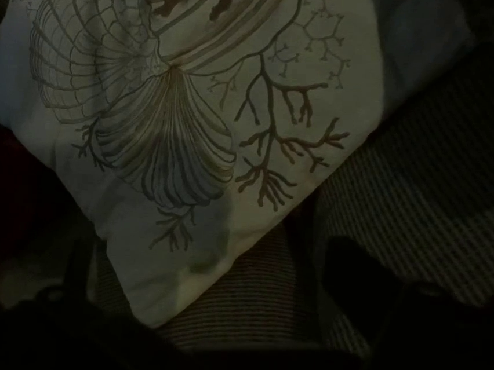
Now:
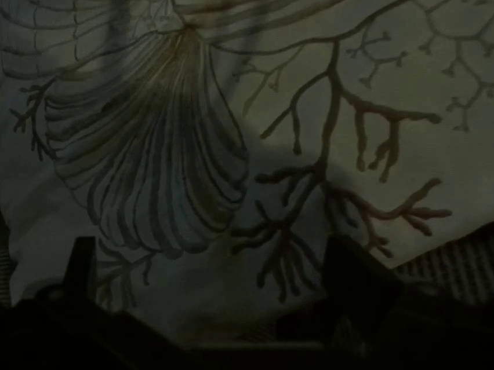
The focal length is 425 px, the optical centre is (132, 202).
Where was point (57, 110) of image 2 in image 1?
[105, 137]
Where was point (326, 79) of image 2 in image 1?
[261, 77]
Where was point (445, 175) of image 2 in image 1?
[339, 114]
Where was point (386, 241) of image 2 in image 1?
[322, 158]
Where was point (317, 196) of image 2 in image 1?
[276, 145]
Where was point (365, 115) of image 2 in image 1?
[288, 93]
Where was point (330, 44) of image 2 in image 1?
[258, 56]
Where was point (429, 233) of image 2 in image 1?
[342, 147]
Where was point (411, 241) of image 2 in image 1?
[335, 154]
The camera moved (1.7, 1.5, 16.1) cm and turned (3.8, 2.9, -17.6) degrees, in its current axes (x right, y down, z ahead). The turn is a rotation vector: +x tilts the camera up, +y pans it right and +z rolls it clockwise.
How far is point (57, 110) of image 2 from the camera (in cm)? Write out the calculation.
Match in image 1: (105, 137)
Lens distortion: small
Without the rotation = (105, 137) rotated by (-3.8, -2.9, 17.6) degrees = (101, 157)
Disparity in y = 157 - 110 = 47 px
Pixels from centre = 157 - 202 = -45 px
Depth = (focal length × move down - pixels from centre × move ahead) / disparity = (425 × 1.5 - (-45) × 16.1) / 47 = (637.5 - (-724.5)) / 47 = 1362 / 47 = 29.0 cm
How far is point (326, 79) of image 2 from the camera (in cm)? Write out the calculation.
Match in image 1: (261, 77)
Lens distortion: small
Without the rotation = (261, 77) rotated by (-3.8, -2.9, 17.6) degrees = (263, 148)
Disparity in y = 148 - 79 = 69 px
Pixels from centre = 148 - 202 = -54 px
Depth = (focal length × move down - pixels from centre × move ahead) / disparity = (425 × 1.5 - (-54) × 16.1) / 69 = (637.5 - (-869.4)) / 69 = 1506.9 / 69 = 21.8 cm
